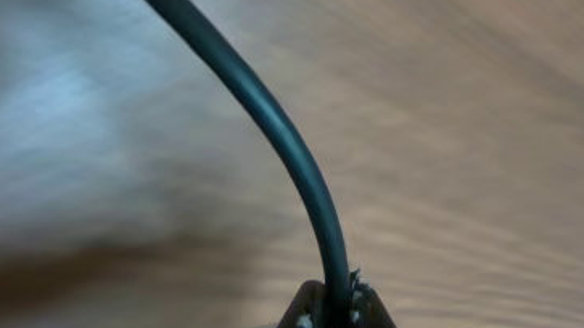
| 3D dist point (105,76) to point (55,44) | 1.0 cm |
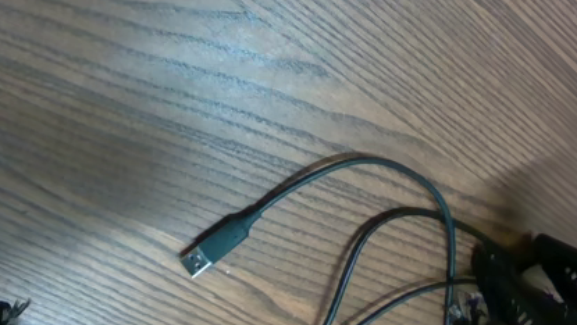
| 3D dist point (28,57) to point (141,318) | 14.5 cm |
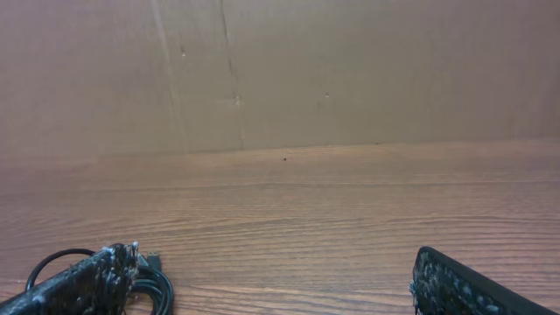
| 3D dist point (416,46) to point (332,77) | 16.1 cm |
